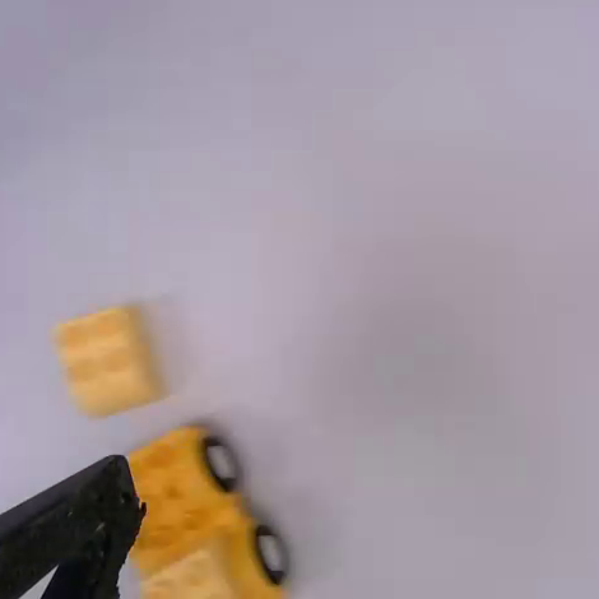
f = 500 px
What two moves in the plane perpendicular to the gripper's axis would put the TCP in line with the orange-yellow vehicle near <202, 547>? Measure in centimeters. 7.2 cm left; 10.7 cm down
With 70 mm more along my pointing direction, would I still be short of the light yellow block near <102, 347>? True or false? true
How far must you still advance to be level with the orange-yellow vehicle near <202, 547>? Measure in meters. around 0.067 m
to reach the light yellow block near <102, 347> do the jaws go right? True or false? false
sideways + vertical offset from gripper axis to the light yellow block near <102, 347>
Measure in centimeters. 12.0 cm left; 4.1 cm down
